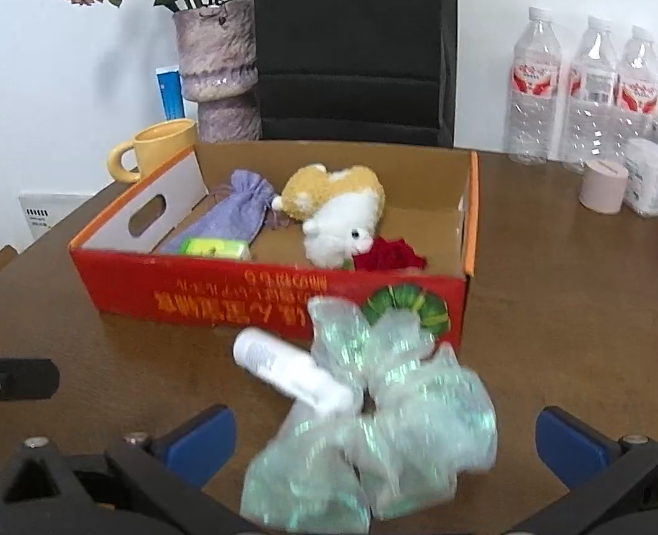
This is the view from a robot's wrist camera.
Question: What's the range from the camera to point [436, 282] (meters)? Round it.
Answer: 0.27 m.

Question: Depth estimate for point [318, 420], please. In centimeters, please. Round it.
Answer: 24 cm.

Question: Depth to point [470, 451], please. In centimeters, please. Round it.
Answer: 21 cm.

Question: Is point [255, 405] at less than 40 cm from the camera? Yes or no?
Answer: Yes.

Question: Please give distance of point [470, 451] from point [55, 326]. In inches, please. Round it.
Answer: 15 in.

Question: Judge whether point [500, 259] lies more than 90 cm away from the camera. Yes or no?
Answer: No.

